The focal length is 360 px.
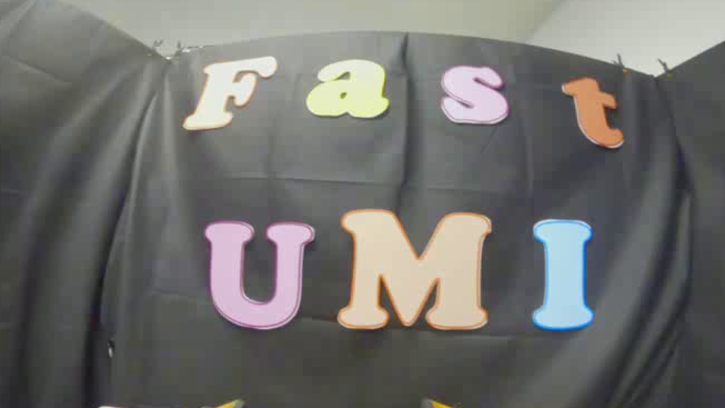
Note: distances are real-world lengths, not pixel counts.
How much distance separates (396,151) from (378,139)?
0.066 m

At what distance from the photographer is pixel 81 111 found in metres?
0.865

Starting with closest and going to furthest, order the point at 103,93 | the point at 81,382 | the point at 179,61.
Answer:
the point at 81,382 < the point at 103,93 < the point at 179,61

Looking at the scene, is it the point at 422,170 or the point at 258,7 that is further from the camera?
the point at 258,7

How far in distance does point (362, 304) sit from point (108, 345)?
77.2 cm

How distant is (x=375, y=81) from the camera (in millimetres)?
1036

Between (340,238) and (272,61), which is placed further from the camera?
(272,61)

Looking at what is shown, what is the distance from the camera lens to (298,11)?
50.55 inches

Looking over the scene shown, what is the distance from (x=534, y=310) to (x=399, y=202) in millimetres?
465

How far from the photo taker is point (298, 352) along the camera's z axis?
811 millimetres

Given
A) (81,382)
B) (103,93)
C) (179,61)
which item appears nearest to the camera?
(81,382)

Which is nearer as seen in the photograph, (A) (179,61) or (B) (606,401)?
(B) (606,401)

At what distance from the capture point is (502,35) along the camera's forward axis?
155.0 centimetres

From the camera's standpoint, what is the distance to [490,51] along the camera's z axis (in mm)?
1057

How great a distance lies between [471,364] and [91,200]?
116.4 cm

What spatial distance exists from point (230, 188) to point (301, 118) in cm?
30.4

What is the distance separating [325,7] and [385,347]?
1.442 metres

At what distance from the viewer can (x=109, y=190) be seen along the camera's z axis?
0.901 meters

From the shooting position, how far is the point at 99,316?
81.3 cm

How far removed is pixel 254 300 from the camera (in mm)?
865

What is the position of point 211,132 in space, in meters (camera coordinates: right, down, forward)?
(-0.455, -0.267, 1.040)

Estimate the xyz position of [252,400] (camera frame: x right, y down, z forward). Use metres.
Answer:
(-0.284, 0.568, 0.773)

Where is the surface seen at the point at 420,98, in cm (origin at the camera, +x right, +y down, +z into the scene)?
(16.7, -35.8, 101.8)
